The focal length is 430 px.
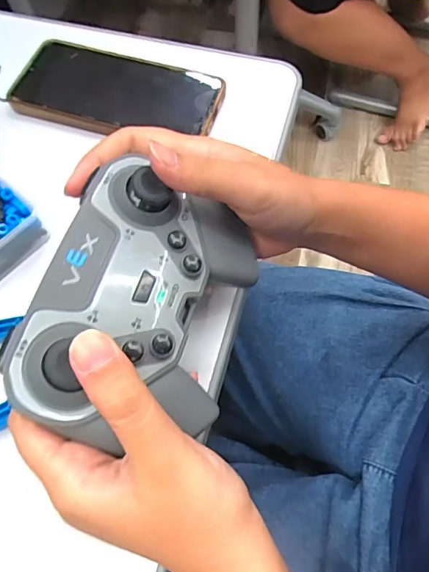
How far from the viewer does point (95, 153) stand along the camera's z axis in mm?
231

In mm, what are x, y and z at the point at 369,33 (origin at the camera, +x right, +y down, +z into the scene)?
(325, -529, 909)

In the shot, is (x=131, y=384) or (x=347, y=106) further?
(x=347, y=106)

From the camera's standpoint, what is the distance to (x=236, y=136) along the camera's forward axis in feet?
1.45

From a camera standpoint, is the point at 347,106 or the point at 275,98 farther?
the point at 347,106

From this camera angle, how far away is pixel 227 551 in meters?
0.17

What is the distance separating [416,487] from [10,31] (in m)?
0.49

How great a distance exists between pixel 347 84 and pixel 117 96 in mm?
1139

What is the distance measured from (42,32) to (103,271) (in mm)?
293

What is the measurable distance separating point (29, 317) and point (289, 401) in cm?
31.5

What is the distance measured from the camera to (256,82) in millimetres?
391

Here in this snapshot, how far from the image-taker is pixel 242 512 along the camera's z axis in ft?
0.58

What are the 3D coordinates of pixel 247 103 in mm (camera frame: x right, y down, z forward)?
(31, -172, 412)

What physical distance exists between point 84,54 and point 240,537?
1.189 ft

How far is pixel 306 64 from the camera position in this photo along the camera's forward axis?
1.21 m

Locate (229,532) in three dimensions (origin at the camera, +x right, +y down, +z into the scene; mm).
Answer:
(6, 100, 173)

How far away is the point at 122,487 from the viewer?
0.17 metres

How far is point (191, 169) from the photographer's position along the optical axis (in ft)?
0.68

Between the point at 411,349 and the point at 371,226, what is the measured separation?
0.18 metres

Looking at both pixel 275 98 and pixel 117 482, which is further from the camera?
pixel 275 98

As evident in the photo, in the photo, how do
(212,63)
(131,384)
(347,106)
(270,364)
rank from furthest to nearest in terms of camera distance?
(347,106) → (270,364) → (212,63) → (131,384)

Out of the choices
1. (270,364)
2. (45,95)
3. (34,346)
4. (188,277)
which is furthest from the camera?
(270,364)

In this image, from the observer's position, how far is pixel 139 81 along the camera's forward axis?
0.35 metres
